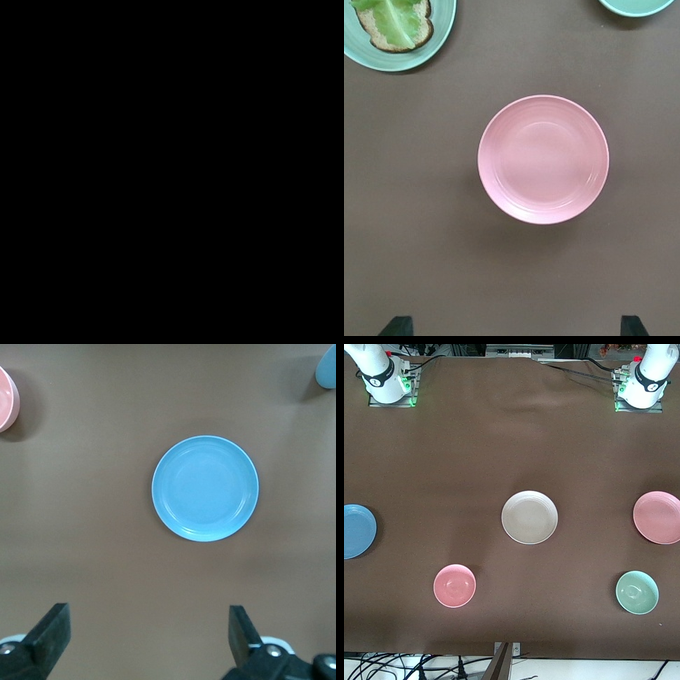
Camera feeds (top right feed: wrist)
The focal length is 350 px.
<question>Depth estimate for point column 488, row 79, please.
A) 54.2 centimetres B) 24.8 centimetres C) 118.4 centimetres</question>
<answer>A) 54.2 centimetres</answer>
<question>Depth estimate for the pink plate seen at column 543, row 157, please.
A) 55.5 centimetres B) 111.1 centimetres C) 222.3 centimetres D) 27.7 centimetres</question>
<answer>A) 55.5 centimetres</answer>
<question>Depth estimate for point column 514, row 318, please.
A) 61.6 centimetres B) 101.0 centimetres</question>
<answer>A) 61.6 centimetres</answer>
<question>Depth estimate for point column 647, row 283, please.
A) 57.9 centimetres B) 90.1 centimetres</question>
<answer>A) 57.9 centimetres</answer>
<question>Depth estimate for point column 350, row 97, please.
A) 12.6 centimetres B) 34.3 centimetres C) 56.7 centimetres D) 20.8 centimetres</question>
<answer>C) 56.7 centimetres</answer>
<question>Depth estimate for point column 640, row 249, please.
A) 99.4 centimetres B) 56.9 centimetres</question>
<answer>B) 56.9 centimetres</answer>
